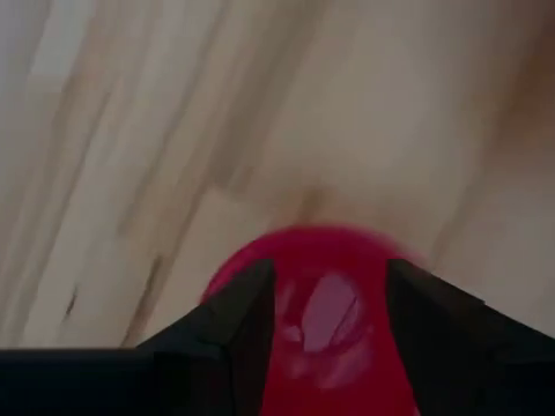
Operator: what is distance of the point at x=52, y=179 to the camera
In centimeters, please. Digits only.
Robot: 22.9
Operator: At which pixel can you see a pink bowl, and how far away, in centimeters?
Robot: x=325, y=294, 19.5 cm
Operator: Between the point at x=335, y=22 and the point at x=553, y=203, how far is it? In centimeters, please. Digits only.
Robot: 16.1
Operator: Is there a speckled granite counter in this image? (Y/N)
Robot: N
